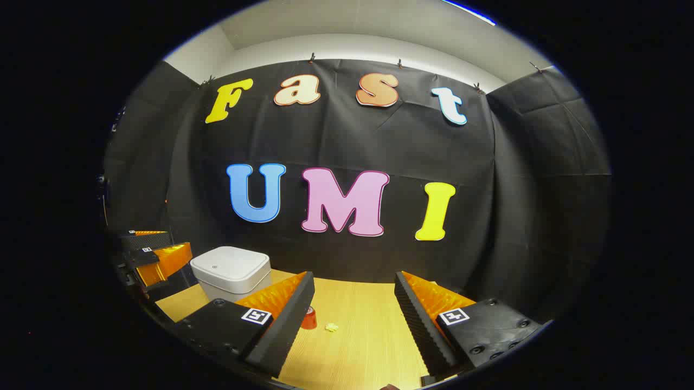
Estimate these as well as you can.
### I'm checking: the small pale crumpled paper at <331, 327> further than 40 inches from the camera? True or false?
false

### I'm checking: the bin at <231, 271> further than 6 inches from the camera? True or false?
true

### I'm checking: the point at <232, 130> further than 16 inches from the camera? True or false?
true

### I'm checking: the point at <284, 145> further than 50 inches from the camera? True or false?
false

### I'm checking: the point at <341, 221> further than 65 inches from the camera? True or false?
false

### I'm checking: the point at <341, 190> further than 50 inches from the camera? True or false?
false

